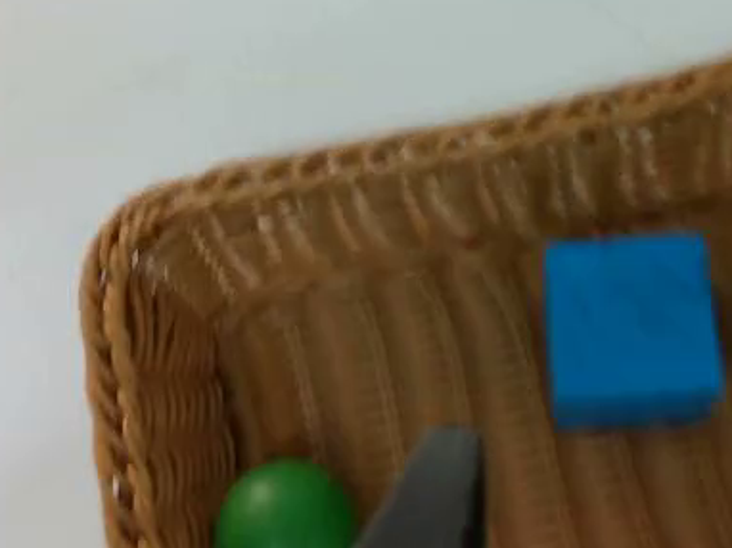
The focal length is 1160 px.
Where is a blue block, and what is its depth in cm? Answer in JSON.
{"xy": [635, 357], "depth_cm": 35.3}
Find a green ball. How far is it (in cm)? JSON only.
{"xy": [286, 529], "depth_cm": 35.2}
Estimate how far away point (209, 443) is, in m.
0.378
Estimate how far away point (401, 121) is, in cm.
45.3
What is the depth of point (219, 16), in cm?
46.8
